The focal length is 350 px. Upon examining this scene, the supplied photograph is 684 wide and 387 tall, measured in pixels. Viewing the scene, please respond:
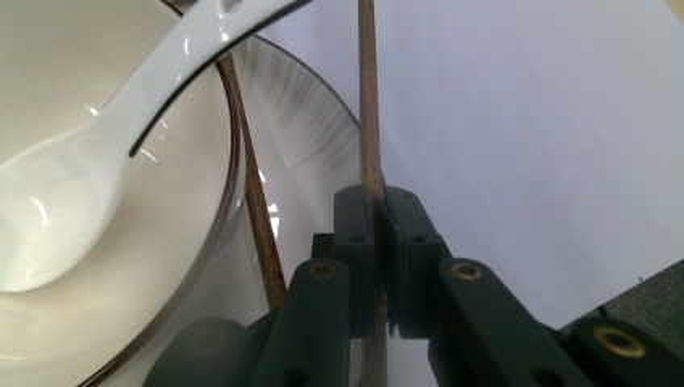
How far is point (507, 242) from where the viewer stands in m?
0.156

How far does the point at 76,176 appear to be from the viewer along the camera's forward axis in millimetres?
109

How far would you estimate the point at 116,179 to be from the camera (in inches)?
4.25

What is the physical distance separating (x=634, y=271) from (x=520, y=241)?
0.056 metres

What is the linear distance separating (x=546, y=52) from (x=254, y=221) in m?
0.178

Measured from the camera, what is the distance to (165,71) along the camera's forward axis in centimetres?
8.5

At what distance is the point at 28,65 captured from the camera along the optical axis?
102mm

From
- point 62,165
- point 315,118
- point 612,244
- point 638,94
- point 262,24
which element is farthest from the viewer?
point 638,94

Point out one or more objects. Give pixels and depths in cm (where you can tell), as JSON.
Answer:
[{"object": "brown chopstick", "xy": [368, 97]}, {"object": "spoon", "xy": [97, 162], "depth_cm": 10.6}, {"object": "bowl", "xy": [121, 307]}, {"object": "plate", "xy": [312, 128], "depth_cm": 14.2}]

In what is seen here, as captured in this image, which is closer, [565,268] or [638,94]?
[565,268]

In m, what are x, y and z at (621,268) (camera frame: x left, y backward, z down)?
(-0.128, -0.159, 0.035)

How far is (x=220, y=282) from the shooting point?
13.3 cm

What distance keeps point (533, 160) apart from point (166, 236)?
165mm

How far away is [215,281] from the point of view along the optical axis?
133mm

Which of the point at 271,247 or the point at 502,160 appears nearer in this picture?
the point at 271,247

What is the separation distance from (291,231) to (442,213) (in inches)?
2.67

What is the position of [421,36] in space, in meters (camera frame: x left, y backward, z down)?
(-0.042, -0.183, -0.082)

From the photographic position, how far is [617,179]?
0.563 ft
